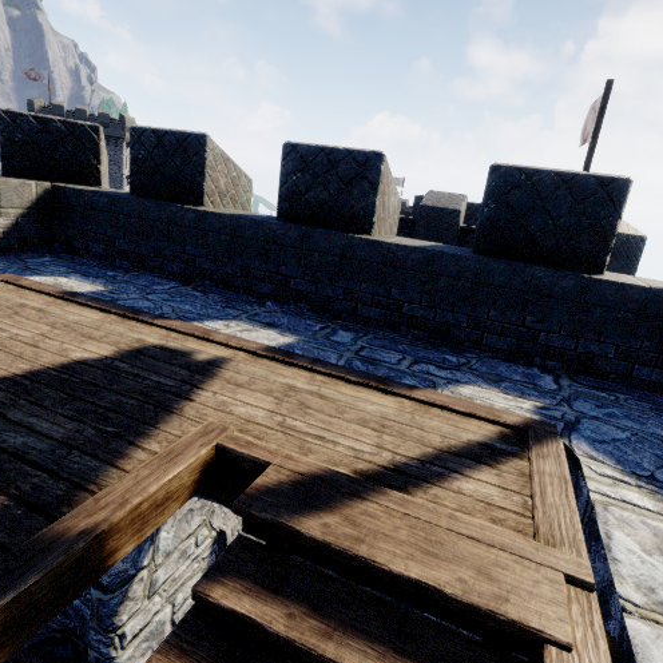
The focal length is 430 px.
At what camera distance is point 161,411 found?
109 inches

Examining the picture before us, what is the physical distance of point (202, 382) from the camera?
3.22 metres

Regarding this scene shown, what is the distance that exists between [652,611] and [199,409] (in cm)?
253

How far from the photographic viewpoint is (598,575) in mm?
2084

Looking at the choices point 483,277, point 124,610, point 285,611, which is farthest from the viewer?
point 124,610

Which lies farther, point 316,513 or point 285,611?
point 316,513

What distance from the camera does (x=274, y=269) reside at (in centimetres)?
552

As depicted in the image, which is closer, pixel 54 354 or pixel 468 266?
pixel 54 354

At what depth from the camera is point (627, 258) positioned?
12.2 metres

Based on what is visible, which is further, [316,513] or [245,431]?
[245,431]

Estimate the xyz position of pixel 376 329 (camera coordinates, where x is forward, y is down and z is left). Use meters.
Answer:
(5.05, -0.04, -0.54)

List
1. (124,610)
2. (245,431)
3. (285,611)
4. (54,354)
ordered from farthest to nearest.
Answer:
(124,610), (54,354), (245,431), (285,611)

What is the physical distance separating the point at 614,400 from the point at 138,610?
6.64 metres

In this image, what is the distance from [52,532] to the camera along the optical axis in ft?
5.57

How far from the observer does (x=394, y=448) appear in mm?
2695

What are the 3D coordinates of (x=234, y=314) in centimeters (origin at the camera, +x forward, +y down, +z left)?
(489, -20, 110)

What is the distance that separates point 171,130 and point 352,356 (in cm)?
428

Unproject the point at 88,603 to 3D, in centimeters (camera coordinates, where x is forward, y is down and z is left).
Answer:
(631, 385, 344)

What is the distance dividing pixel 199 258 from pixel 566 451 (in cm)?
492

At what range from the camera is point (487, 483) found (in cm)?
247

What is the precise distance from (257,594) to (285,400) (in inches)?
57.6

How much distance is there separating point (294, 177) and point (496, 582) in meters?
4.86

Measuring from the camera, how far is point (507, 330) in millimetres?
4600
